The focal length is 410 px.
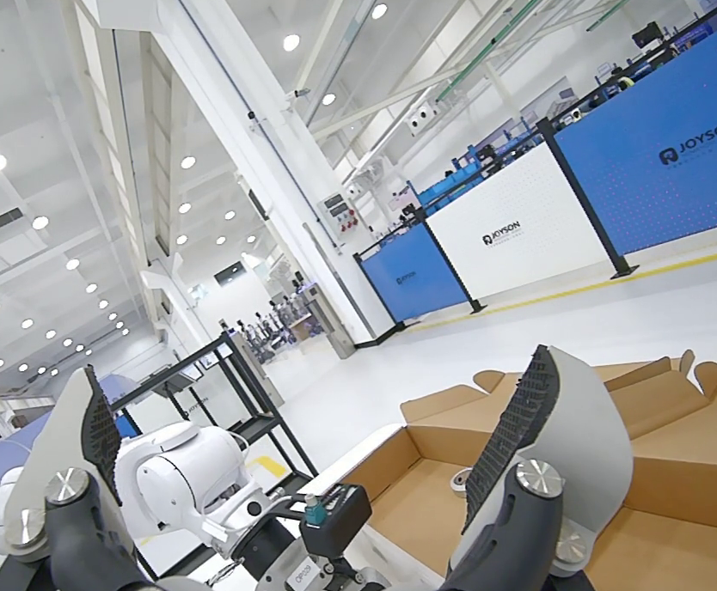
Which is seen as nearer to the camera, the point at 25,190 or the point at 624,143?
the point at 624,143

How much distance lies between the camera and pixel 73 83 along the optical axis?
12.693ft

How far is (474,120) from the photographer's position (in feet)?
19.266

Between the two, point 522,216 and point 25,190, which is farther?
point 25,190

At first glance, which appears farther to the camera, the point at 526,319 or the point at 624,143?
the point at 526,319

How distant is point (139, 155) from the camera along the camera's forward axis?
15.665 ft

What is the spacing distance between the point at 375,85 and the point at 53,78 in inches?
165.43

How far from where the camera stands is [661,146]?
7.966 feet

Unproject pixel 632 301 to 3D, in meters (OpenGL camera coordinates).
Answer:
(1.504, -0.026, -2.389)

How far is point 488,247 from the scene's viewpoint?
3.544 m

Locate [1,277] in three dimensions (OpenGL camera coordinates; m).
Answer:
(-4.396, 0.251, -4.655)

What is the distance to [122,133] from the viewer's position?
4063mm

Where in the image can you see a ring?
[458, 484]

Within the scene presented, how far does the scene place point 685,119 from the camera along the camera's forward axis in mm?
2285

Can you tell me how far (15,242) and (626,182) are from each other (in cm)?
607.1

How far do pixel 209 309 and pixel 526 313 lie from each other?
13.480ft

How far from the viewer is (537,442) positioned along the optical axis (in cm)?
8.6

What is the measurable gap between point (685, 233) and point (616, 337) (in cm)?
93.3
